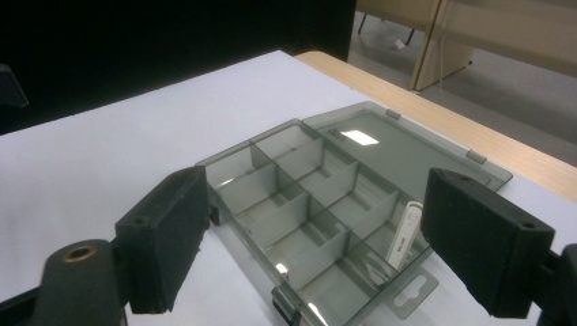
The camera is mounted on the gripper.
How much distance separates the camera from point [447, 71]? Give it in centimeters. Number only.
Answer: 177.4
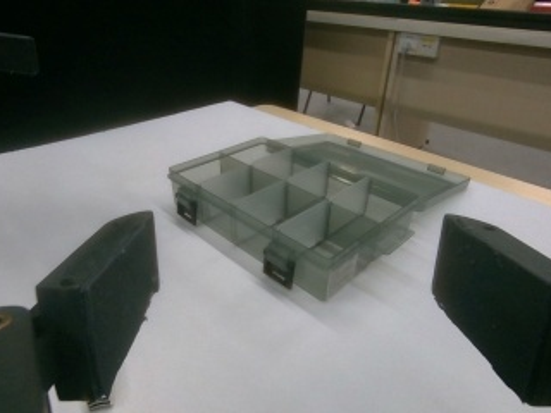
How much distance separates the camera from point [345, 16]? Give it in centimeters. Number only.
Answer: 165.3
